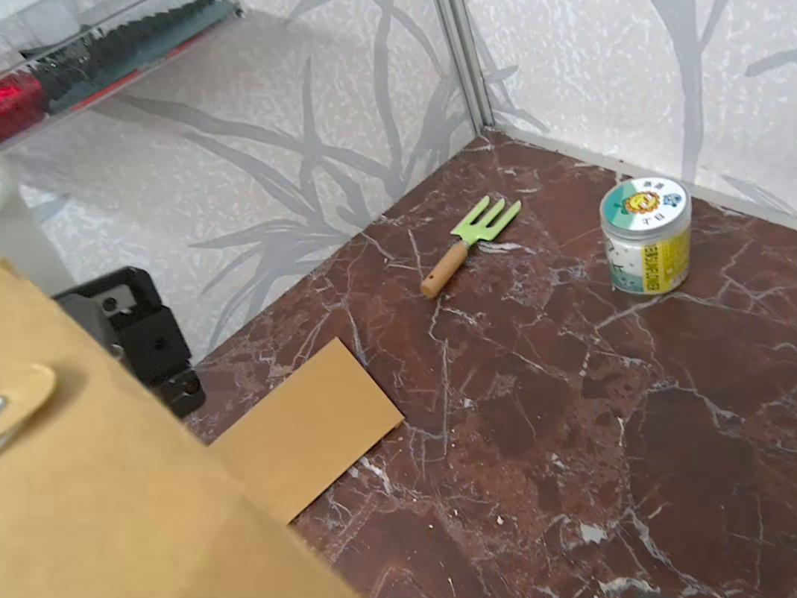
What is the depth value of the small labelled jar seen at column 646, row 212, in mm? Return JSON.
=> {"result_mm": 492}
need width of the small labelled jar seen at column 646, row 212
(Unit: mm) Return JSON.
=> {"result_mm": 80}
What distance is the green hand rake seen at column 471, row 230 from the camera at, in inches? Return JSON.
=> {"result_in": 27.2}
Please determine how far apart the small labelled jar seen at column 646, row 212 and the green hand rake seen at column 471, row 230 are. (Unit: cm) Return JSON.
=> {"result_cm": 25.5}
